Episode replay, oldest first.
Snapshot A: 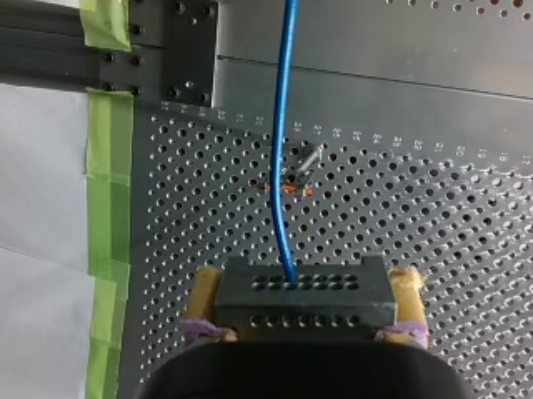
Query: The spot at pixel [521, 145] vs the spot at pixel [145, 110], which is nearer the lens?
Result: the spot at pixel [521, 145]
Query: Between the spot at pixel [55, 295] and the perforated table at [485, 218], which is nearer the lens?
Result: the perforated table at [485, 218]
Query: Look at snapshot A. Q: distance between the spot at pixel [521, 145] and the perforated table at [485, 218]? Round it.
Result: 8 cm
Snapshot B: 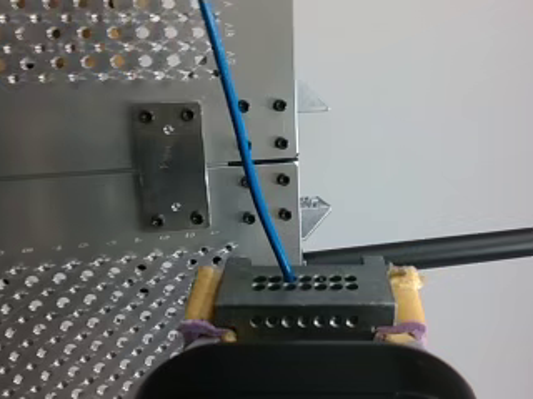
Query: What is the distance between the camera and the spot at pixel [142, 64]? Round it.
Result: 38 cm
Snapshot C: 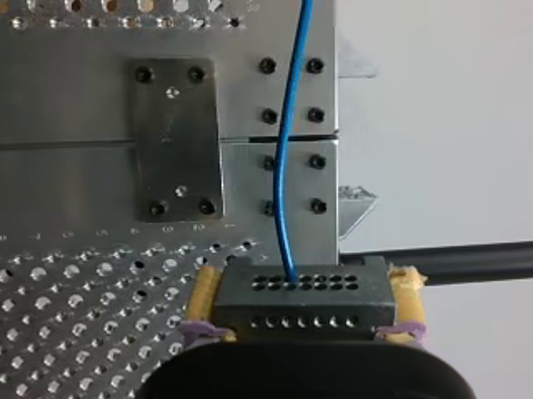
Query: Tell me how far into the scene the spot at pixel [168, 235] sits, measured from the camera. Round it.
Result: 33 cm
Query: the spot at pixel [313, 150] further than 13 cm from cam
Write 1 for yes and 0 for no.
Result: 1
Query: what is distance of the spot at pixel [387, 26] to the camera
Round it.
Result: 34 cm
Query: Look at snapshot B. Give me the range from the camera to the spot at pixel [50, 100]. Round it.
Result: 38 cm
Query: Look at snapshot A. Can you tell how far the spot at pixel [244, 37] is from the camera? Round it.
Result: 49 cm
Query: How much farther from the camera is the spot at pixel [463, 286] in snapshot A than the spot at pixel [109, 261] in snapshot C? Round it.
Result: 18 cm
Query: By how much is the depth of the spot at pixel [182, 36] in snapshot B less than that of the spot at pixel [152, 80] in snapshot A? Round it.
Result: 14 cm
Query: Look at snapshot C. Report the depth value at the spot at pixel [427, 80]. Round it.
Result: 35 cm
